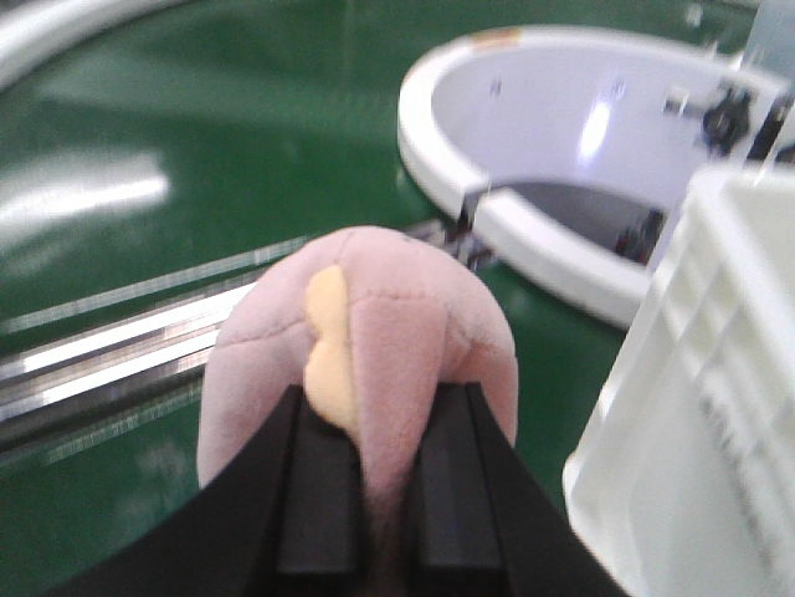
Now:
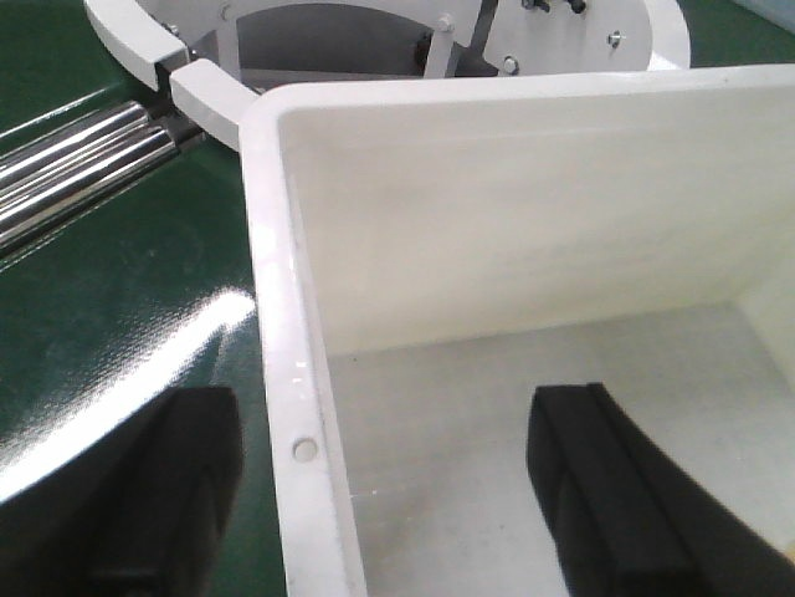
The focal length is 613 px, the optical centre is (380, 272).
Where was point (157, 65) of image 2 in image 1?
[464, 194]
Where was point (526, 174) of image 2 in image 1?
out of view
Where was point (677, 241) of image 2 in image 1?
out of view
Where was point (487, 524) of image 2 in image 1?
out of view
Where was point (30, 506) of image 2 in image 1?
on the gripper
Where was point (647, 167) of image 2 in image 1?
out of view
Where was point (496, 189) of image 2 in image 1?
out of view
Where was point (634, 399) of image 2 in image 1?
out of view
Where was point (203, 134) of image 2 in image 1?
[492, 256]
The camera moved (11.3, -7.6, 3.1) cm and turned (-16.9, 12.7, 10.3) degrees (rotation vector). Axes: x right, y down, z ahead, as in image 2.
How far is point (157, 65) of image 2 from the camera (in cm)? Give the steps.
In image 1: (464, 194)
Lens distortion: small
With the camera's turn undone = (464, 194) rotated by (16.9, -12.7, -10.3) degrees = (295, -5)
Disparity in x = 295 - 157 = 138 px
Pixels from centre = 295 - 380 = -85 px
Depth = (focal length * move right - pixels from centre * move ahead) / disparity = (613 * 11.3 - (-85) * 3.1) / 138 = (6926.9 - (-263.5)) / 138 = 7190.4 / 138 = 52.1 cm
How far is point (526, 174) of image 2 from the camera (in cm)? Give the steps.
In image 1: out of view, so can't triangulate
Depth ~ 30.6 cm
